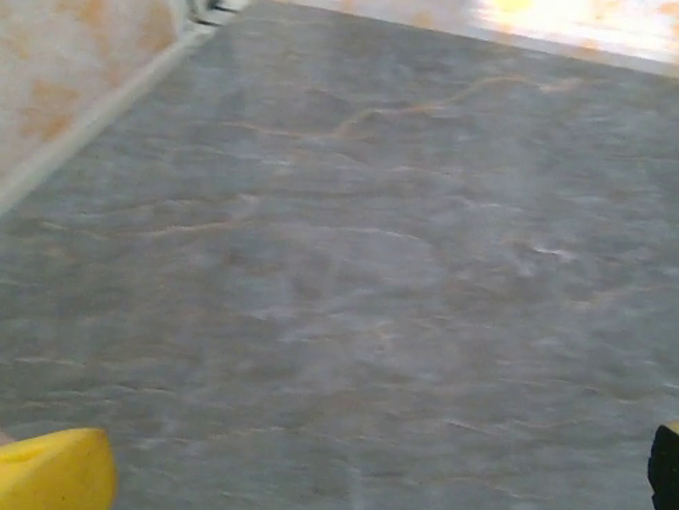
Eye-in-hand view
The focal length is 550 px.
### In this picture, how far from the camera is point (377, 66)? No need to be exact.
It's about 413 mm away.

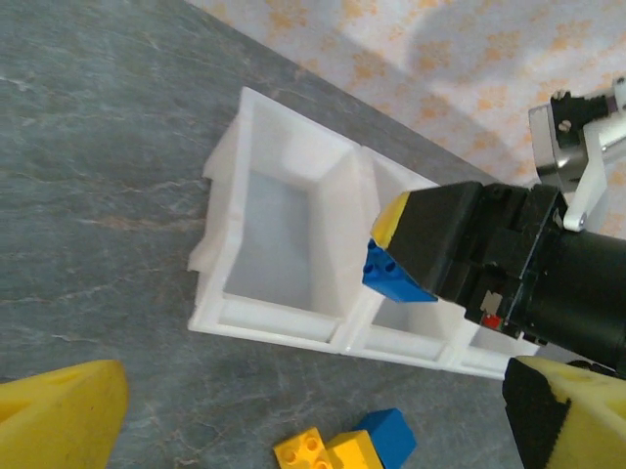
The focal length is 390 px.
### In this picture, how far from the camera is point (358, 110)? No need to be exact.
It's about 553 mm away.

